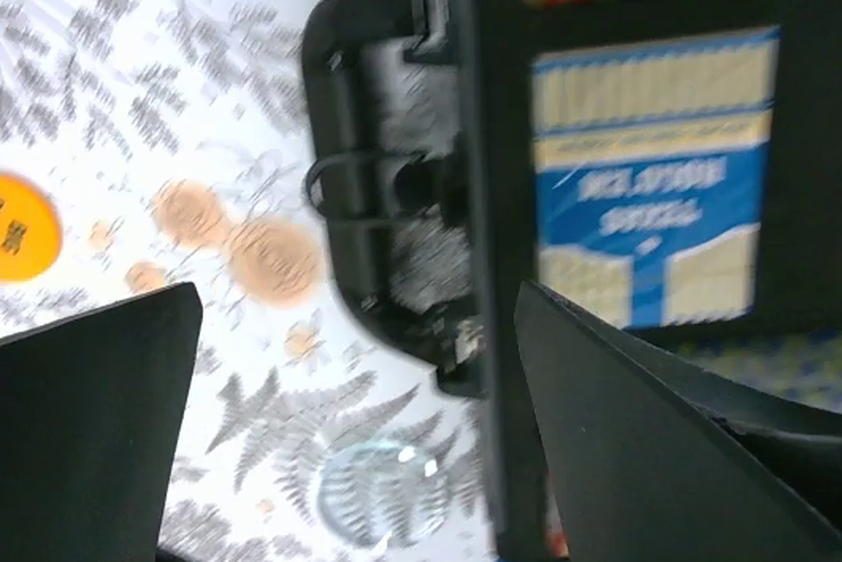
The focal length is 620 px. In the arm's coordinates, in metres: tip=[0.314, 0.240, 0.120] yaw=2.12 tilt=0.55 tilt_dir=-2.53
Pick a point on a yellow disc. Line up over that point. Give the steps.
Yellow disc: at (3, 227)
Going straight down, the gripper lands at: (366, 197)
Gap right in the picture ≈ -0.156 m
Gap up in the picture ≈ -0.019 m
Picture right, in the arm's axes = (cos(yaw), sin(yaw)) = (cos(2.12), sin(2.12)) = (-0.522, 0.853)
Picture up, in the arm's axes = (-sin(yaw), cos(yaw)) = (-0.853, -0.522)
Move = gap right × picture right + gap up × picture up = -0.156 × (-0.522, 0.853) + (-0.019) × (-0.853, -0.522) = (0.098, -0.123) m
New position = tip + move = (0.314, 0.240) + (0.098, -0.123) = (0.412, 0.117) m
Distance to move = √(0.098² + (-0.123)²) = 0.157 m
Lined up before the move (within 0.02 m)? 0.157 ≥ 0.02, so no
